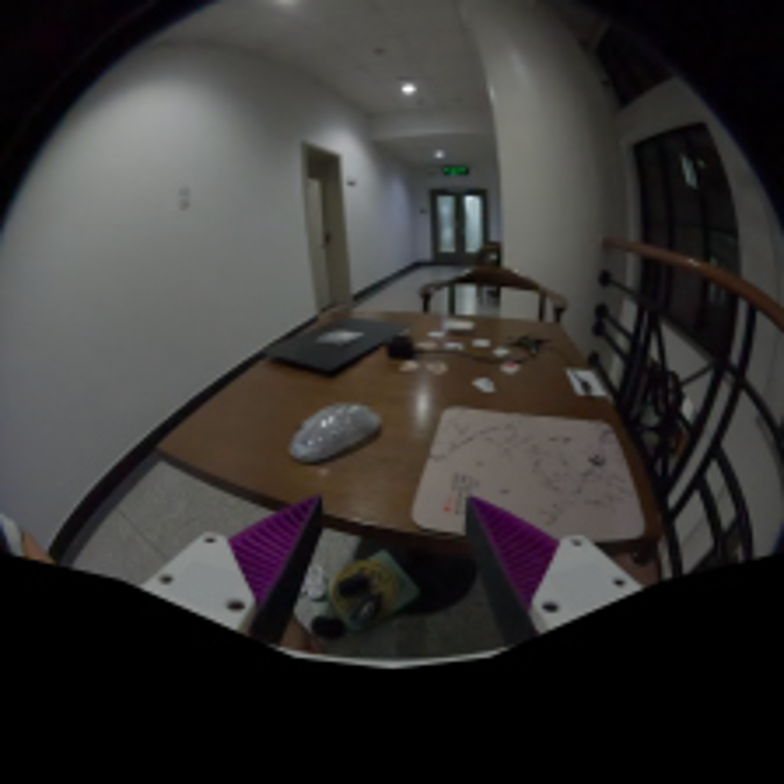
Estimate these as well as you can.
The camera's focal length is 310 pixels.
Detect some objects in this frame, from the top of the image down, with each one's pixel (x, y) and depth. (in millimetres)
glass double door: [456, 218]; 6040 mm
wooden chair: [484, 274]; 1415 mm
black laptop: [330, 348]; 662 mm
black power adapter: [400, 348]; 613 mm
gray computer mouse: [334, 432]; 377 mm
beige mouse pad: [561, 477]; 303 mm

